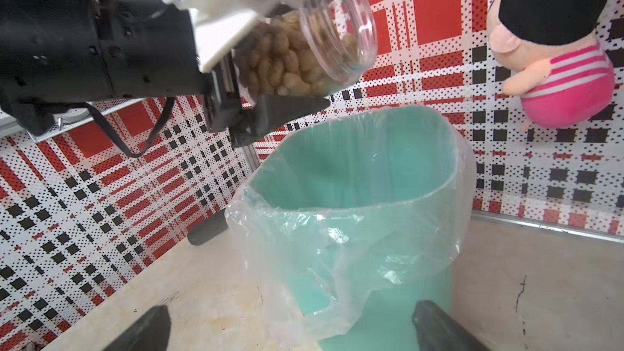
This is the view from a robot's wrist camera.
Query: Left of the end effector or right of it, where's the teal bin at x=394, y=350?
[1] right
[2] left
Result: 1
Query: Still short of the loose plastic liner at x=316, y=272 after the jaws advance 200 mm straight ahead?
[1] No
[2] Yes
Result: 1
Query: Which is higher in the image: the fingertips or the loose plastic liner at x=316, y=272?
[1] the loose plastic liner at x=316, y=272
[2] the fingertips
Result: 1
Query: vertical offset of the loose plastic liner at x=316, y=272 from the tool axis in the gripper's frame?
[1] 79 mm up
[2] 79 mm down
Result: 2
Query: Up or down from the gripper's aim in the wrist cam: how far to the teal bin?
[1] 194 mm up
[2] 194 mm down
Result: 2
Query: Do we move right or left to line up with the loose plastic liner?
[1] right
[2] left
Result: 1
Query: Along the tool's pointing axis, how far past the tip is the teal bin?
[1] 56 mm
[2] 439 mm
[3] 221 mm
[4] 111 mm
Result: 4
